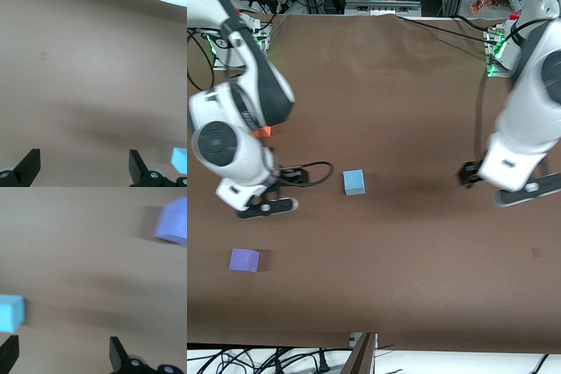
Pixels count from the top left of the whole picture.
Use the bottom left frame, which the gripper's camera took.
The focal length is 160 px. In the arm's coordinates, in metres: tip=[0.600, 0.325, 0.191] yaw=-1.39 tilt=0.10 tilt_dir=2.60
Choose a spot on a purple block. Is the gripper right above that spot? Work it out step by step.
Purple block: pixel (180, 220)
Going straight down, the gripper lands at: (75, 292)
Error right in the picture ≈ 0.182 m
Error up in the picture ≈ 0.142 m
Picture right, in the arm's axes = (cos(yaw), sin(yaw)) = (cos(-1.39), sin(-1.39)) = (0.180, -0.984)
Picture up, in the arm's axes = (-sin(yaw), cos(yaw)) = (0.984, 0.180)
Move = error right × picture right + error up × picture up = 0.182 × (0.180, -0.984) + 0.142 × (0.984, 0.180) = (0.172, -0.154) m
New position = tip + move = (0.600, 0.325) + (0.172, -0.154) = (0.772, 0.171) m
Distance to move = √(0.172² + (-0.154)²) = 0.231 m
Lined up (within 0.02 m)? 0.231 ≥ 0.02, so no
